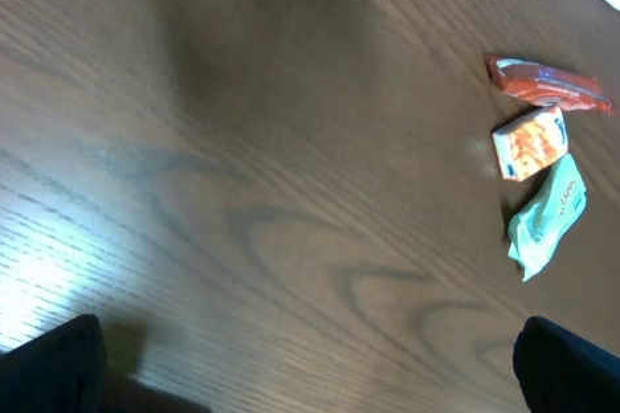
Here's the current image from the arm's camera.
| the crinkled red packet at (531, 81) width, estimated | 0.04 metres |
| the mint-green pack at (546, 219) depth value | 0.45 metres |
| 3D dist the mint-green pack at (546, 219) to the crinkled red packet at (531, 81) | 0.15 metres |
